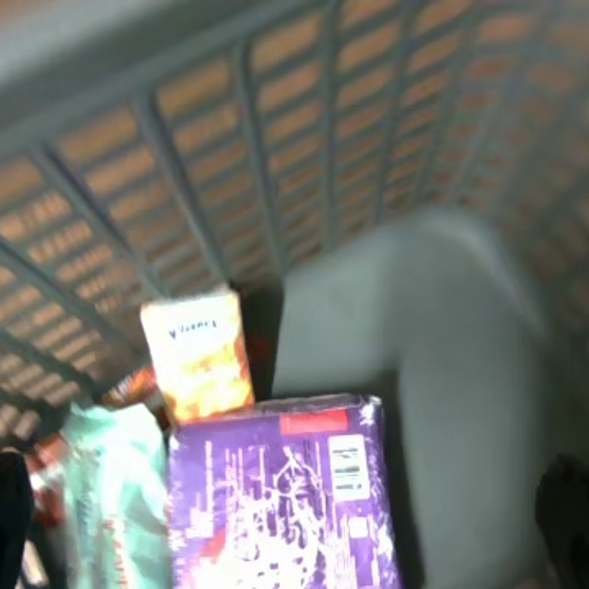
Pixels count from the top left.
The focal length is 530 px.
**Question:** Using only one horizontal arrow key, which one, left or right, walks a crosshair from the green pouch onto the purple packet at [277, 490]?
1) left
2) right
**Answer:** 2)

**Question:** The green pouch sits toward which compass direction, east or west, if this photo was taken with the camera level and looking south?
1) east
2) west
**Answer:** 1)

